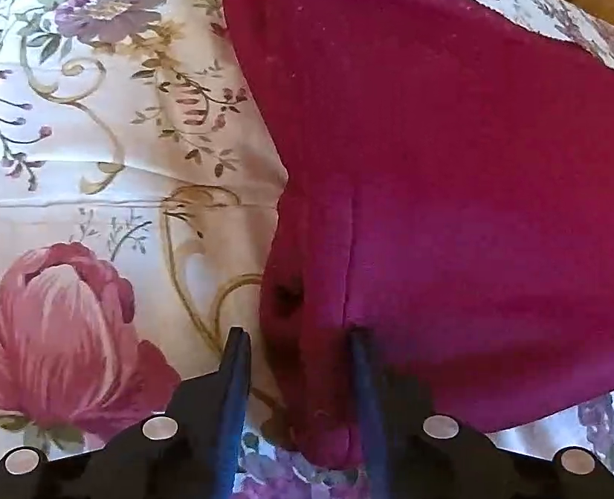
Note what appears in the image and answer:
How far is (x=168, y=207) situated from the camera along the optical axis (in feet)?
0.490

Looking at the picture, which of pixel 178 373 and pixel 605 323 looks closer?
pixel 178 373

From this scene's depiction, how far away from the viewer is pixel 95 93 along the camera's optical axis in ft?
0.557

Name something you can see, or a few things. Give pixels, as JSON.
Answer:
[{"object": "crimson knit garment", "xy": [486, 195]}]

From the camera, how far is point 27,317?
112 mm

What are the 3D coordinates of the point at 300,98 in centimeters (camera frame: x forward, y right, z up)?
(15.9, -0.2, 5.4)

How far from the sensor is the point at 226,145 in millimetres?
174

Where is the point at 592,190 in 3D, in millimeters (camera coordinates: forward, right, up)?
(179, 130, 25)

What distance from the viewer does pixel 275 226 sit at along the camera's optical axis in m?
0.158

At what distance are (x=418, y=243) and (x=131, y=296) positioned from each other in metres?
0.088

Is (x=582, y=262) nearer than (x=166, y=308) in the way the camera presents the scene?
No

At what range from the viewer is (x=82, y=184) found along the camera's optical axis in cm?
14.4

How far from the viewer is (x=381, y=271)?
0.435ft

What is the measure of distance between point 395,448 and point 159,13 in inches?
9.02

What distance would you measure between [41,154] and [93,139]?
0.021 m

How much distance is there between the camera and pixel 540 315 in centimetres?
14.5

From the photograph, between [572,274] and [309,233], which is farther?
[572,274]
